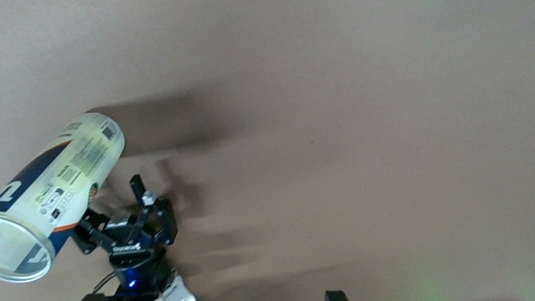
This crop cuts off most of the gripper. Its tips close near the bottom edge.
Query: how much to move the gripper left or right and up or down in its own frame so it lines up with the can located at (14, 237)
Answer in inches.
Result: 8.2 in left and 1.4 in down
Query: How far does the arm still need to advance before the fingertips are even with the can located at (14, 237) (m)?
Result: 0.193 m
